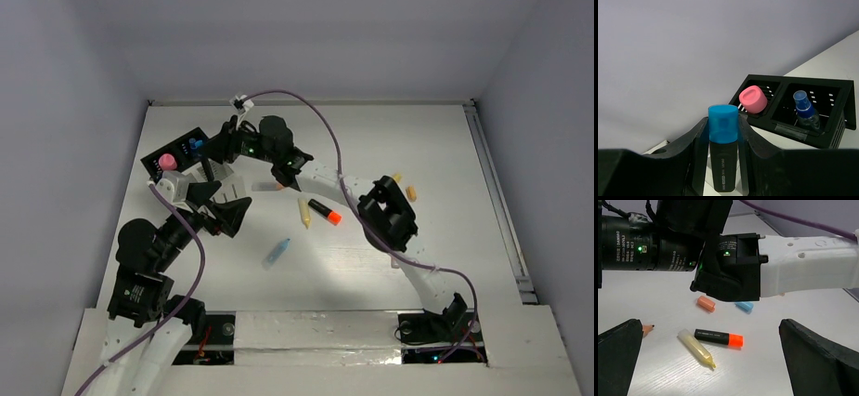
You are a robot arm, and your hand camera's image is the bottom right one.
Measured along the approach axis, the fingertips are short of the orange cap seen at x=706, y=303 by 264 mm.
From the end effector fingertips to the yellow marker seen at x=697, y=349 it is 351 mm.
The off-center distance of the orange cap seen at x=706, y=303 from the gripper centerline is 24 mm to the left.
